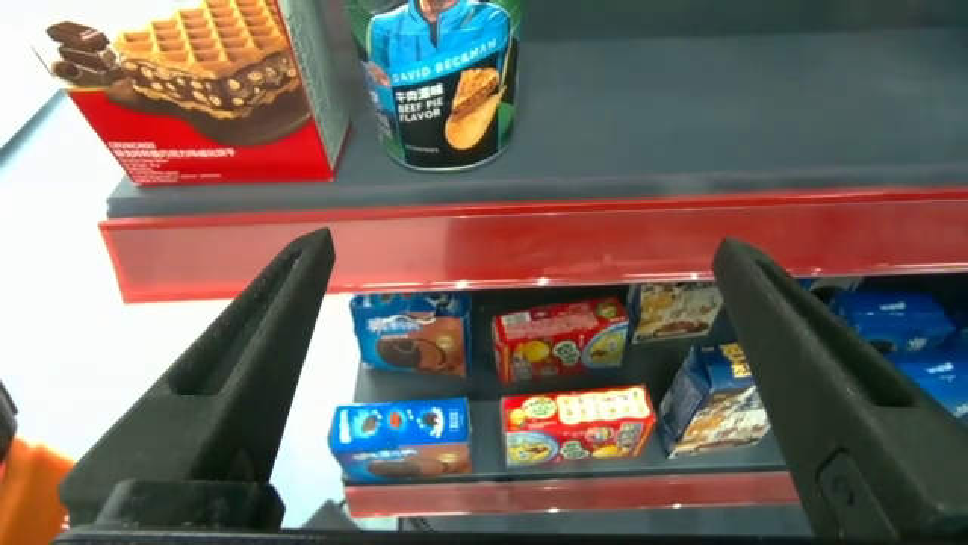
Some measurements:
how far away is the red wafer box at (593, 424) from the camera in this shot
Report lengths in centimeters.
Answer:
Somewhere near 48.4 cm.
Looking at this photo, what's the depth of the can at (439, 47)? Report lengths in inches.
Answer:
Looks like 7.6 in.
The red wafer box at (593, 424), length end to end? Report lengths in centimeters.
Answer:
Somewhere around 14.9 cm.
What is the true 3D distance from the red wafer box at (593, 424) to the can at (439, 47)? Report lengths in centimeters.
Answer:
That's roughly 39.4 cm.
